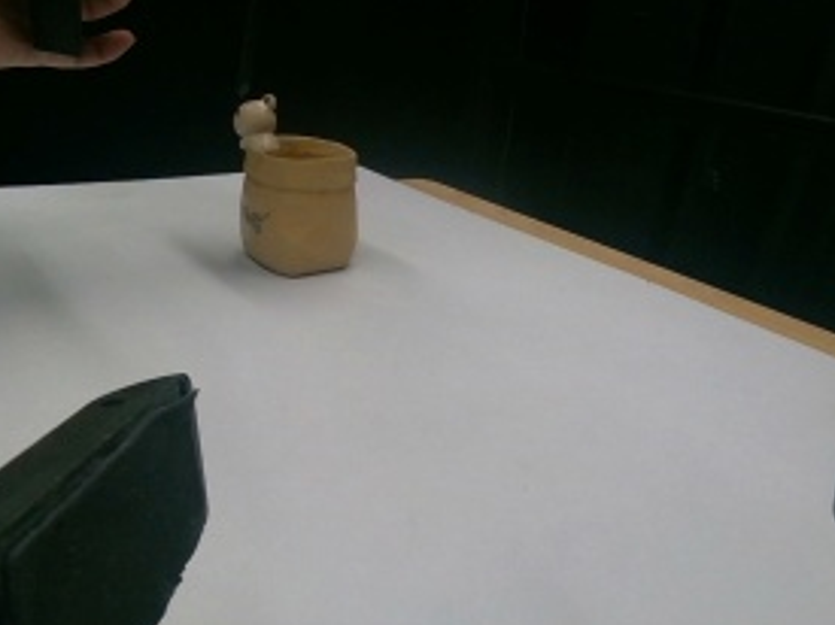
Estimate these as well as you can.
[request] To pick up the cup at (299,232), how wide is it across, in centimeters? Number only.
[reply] 7.2
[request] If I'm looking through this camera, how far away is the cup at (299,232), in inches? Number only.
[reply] 16.6
